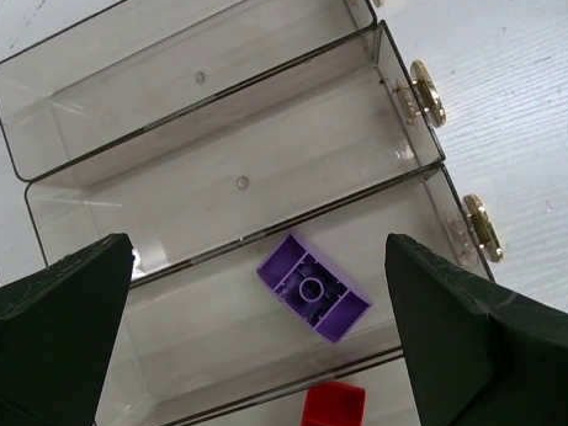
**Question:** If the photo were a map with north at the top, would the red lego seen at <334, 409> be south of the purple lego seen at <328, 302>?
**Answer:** yes

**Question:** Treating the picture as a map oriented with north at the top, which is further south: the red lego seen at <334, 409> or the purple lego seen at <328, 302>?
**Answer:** the red lego

